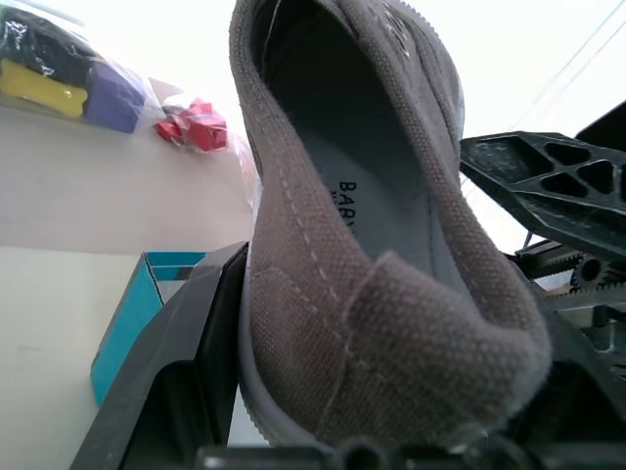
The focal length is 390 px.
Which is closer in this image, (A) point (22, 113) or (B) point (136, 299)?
(B) point (136, 299)

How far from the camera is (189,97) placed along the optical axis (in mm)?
472

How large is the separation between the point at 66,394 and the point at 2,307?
63 millimetres

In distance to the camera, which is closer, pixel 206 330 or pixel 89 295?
pixel 206 330

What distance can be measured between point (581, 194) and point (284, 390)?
93mm

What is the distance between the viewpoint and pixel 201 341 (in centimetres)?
6.2

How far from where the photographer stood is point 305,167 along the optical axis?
64 millimetres

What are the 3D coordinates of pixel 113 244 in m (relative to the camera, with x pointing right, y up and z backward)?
(-0.150, -0.006, -0.289)

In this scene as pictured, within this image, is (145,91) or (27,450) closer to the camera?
(27,450)

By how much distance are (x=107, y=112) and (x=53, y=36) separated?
2.97 inches

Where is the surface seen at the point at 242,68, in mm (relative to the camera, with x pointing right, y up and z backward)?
(-14, 33, -75)

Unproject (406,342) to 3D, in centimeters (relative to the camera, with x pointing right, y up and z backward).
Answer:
(1.4, -1.6, -5.7)

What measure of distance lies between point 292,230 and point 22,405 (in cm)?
20.0

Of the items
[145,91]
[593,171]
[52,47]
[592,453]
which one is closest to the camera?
[592,453]

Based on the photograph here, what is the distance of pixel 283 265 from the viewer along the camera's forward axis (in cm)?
6.3

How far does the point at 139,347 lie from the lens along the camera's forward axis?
6.3 centimetres

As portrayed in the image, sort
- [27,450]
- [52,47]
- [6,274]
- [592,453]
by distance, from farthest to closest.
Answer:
[52,47]
[6,274]
[27,450]
[592,453]

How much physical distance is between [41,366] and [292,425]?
0.196 meters

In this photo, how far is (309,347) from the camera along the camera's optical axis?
6.0 cm

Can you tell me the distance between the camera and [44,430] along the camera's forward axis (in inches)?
7.07

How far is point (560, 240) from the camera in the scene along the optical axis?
0.334ft

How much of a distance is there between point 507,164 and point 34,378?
234 millimetres

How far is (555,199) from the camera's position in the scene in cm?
9.8
